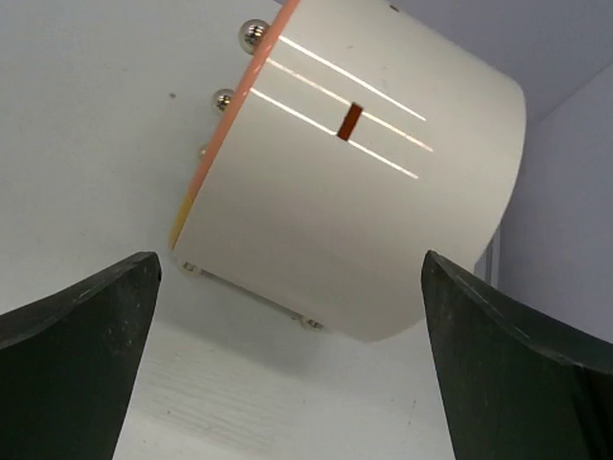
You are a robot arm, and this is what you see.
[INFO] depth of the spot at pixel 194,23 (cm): 57.3
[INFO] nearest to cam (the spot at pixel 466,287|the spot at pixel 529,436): spot at pixel 529,436
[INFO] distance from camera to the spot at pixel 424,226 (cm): 27.7
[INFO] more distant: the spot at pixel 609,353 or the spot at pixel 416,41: spot at pixel 416,41
